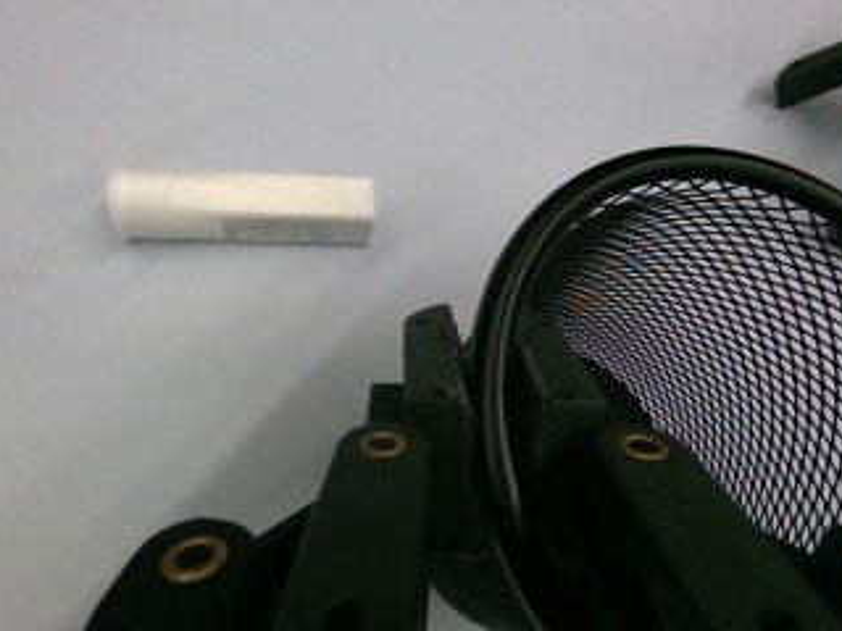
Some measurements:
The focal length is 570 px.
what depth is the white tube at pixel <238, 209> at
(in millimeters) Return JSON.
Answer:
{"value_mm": 202}
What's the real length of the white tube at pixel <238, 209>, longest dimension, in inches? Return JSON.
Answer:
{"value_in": 3.6}
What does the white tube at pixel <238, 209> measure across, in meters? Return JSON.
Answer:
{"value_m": 0.024}
